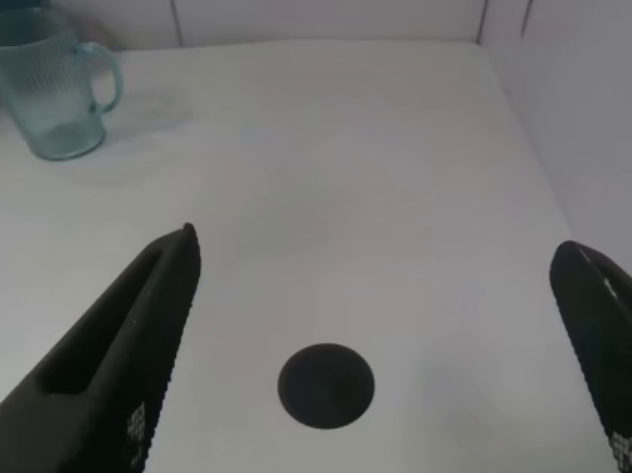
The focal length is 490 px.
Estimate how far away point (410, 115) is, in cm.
52.2
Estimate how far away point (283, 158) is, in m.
0.46
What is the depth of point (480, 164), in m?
0.46
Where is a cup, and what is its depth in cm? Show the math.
Pixel: (48, 93)
Endpoints: (3, 105), (98, 43)
Span in the image = sqrt((98 - 3)^2 + (105 - 43)^2) = 113 px
Physical span ≈ 9.8 cm
Depth = focal length * physical span / span in the image = 490 * 9.8 / 113 = 42.5 cm
